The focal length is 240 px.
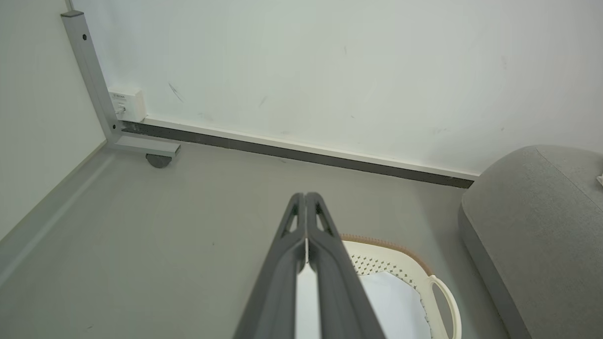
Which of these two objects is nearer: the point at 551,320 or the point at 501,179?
the point at 551,320

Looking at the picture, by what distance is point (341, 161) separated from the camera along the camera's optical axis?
861 millimetres

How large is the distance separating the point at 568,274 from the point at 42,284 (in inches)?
38.04

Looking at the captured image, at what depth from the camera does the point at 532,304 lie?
423mm

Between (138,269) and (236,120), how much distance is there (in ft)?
1.610

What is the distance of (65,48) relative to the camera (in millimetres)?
479

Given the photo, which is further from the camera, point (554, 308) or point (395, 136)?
point (395, 136)

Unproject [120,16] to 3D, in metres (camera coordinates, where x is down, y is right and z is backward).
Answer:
(-0.394, -0.463, -0.608)

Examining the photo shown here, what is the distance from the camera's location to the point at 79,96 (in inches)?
21.12

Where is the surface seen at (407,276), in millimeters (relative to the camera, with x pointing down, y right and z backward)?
(214, 213, -470)

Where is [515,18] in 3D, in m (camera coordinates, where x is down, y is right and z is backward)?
(-0.371, 0.522, -0.574)

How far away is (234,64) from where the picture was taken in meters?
0.676

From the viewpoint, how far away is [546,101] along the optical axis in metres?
0.695

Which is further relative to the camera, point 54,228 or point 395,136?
point 395,136

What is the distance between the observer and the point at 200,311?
1.479ft

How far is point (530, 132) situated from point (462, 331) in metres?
0.671

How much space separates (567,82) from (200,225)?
1.084m

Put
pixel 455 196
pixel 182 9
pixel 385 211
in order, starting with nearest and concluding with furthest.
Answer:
pixel 182 9 < pixel 385 211 < pixel 455 196

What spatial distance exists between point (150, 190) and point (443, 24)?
86.8cm

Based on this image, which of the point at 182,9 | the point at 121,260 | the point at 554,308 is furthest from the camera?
the point at 182,9

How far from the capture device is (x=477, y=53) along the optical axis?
2.066 ft

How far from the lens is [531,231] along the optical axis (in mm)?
458

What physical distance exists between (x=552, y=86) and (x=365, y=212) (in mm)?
646
